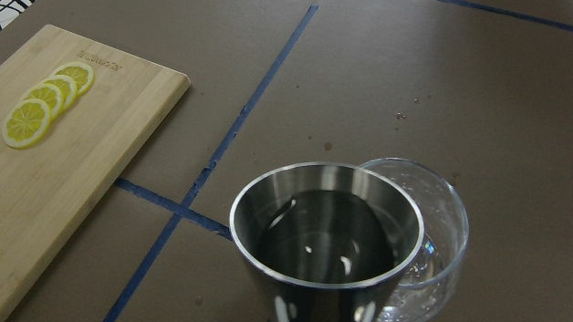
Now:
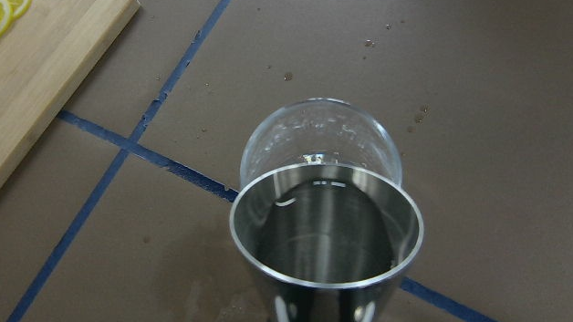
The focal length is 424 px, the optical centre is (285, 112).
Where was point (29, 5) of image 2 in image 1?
[92, 83]
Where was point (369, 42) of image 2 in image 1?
[399, 115]
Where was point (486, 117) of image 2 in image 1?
[515, 183]
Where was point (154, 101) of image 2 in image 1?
[204, 169]
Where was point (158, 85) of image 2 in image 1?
[207, 154]
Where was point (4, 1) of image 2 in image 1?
[70, 80]
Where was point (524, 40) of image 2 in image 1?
[542, 113]
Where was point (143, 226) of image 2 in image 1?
[195, 289]
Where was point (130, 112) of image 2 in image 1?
[182, 179]
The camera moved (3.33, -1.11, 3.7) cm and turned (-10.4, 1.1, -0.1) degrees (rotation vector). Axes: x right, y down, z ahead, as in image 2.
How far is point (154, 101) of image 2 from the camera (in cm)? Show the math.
In image 1: (204, 169)
Lens distortion: small
With the camera's turn undone = (204, 169) rotated by (10.4, -1.1, 0.1) degrees = (196, 92)
Shift in x = 196 - 154 = 42 px
Pixels from centre = 196 - 285 = -89 px
Depth = (focal length * move right - pixels from centre * move ahead) / shift = (424 * 3.33 - (-89) * 3.7) / 42 = (1411.92 - (-329.3)) / 42 = 1741.22 / 42 = 41.5 cm
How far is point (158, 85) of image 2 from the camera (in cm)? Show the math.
In image 1: (207, 154)
Lens distortion: small
With the camera's turn undone = (207, 154) rotated by (10.4, -1.1, 0.1) degrees = (199, 77)
Shift in x = 199 - 158 = 41 px
Pixels from centre = 199 - 285 = -86 px
Depth = (focal length * move right - pixels from centre * move ahead) / shift = (424 * 3.33 - (-86) * 3.7) / 41 = (1411.92 - (-318.2)) / 41 = 1730.12 / 41 = 42.2 cm
